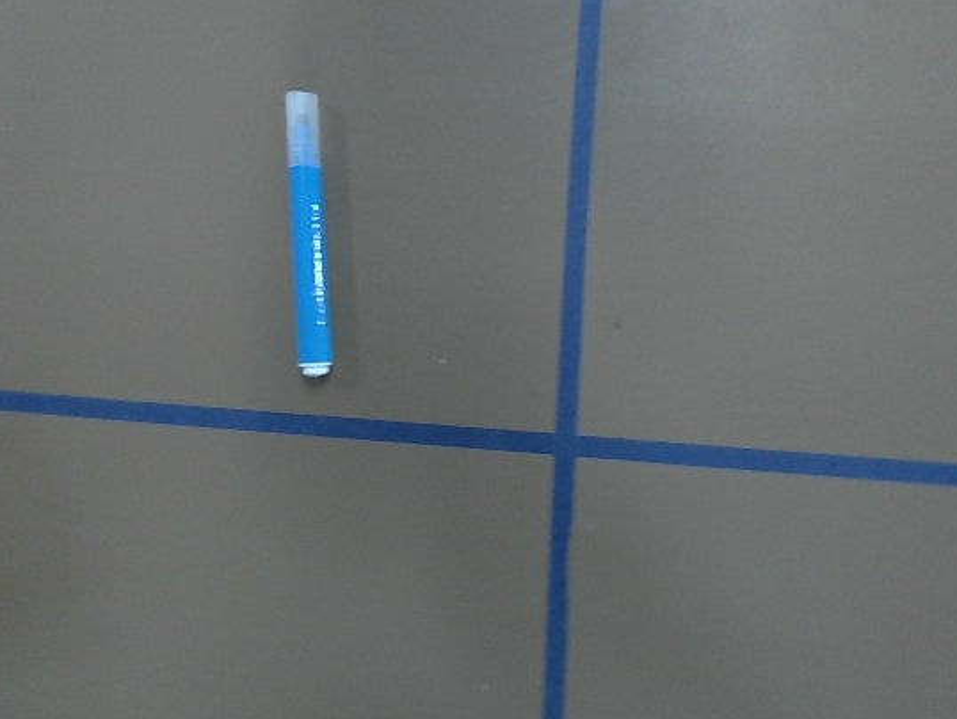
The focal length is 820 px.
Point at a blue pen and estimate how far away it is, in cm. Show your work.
Location: (303, 107)
Opposite edges: (302, 91), (316, 377)
Span in the image = sqrt((316 - 302)^2 + (377 - 91)^2) = 286 px
True span ≈ 13.5 cm
Depth = focal length * true span / span in the image = 820 * 13.5 / 286 = 38.7 cm
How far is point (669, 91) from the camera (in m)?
0.381
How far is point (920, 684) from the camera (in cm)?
36.0
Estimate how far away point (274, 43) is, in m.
0.401
